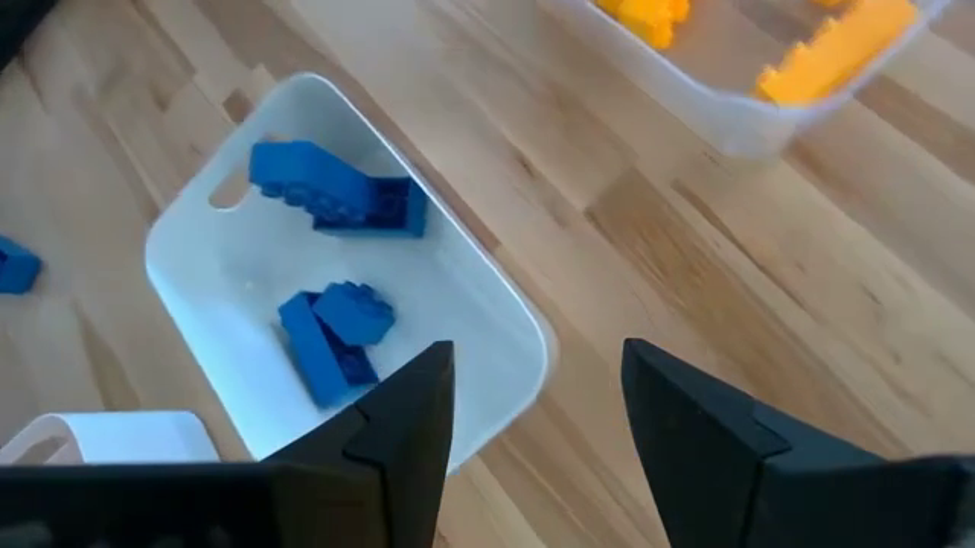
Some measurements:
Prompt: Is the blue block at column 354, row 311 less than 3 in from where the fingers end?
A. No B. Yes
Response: A

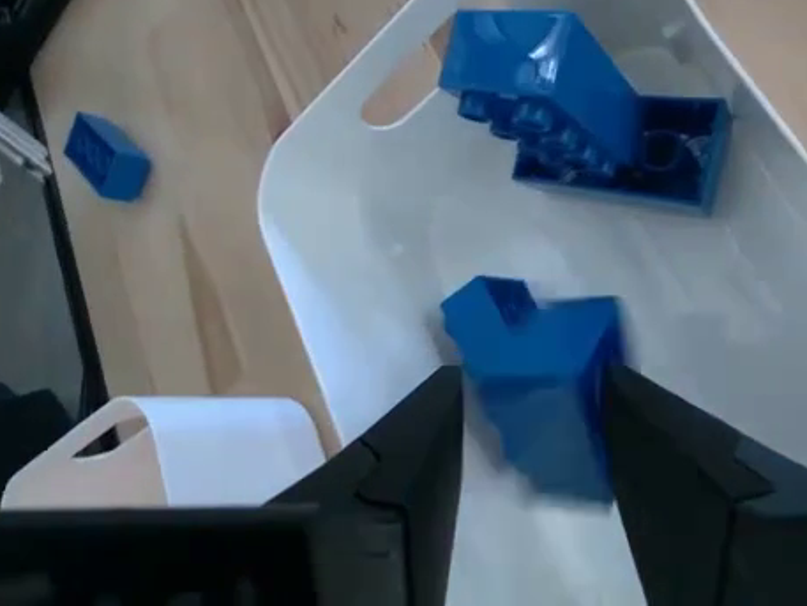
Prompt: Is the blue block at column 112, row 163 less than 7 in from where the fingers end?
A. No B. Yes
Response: A

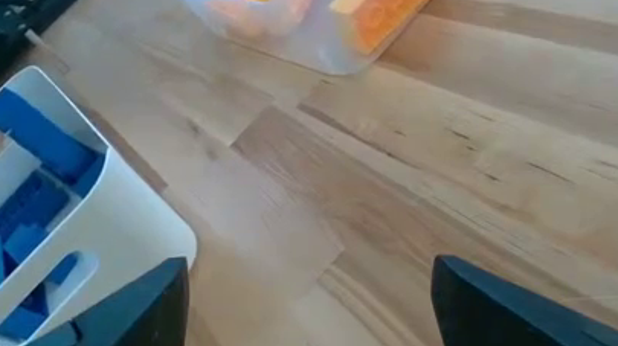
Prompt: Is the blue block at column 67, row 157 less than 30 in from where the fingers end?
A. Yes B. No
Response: A

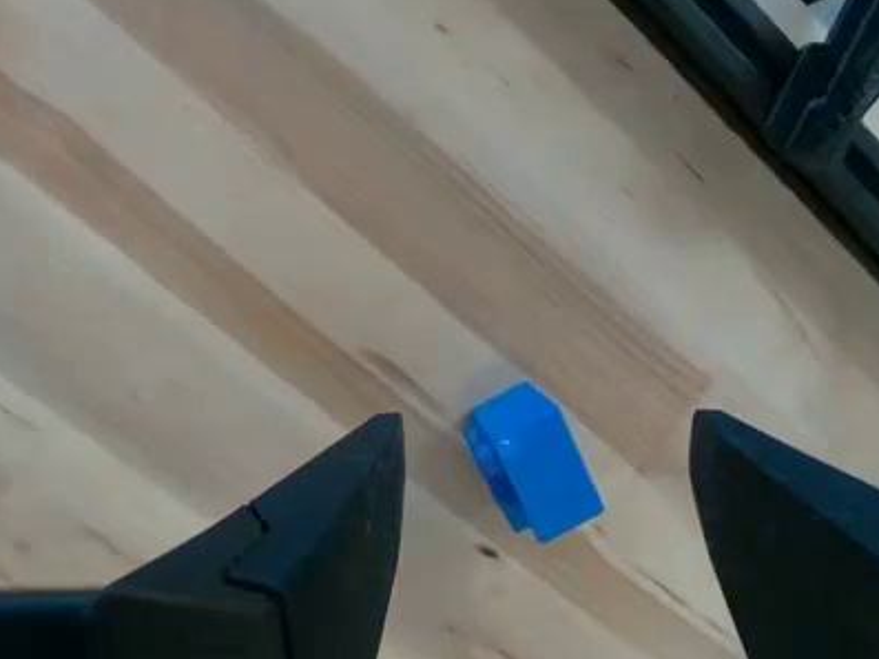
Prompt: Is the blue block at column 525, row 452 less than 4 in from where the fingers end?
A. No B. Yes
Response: B

